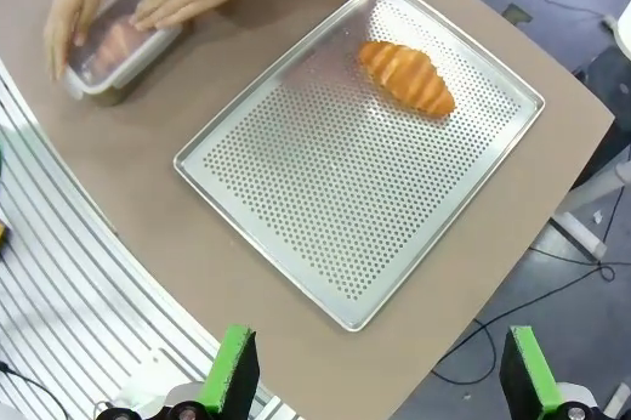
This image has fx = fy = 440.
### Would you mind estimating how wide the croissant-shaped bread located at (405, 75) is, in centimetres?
7.0 cm

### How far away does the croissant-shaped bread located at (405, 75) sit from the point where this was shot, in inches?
20.6 in

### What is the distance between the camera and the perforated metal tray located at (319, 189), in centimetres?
52.4 cm

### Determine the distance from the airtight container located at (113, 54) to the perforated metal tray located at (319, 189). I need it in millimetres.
352 mm

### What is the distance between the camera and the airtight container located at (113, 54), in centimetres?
50.1 cm

